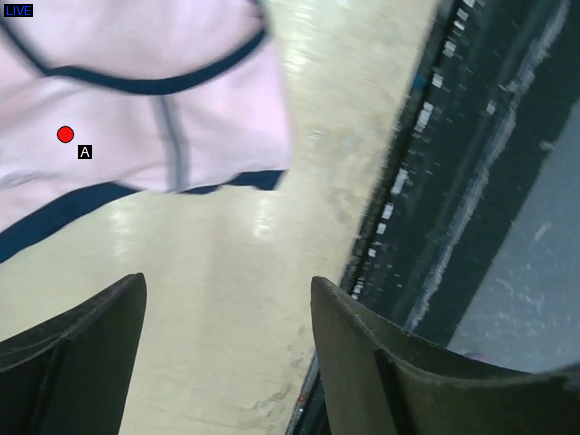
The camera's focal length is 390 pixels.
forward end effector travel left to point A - 10.3 centimeters.
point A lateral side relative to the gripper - Left.
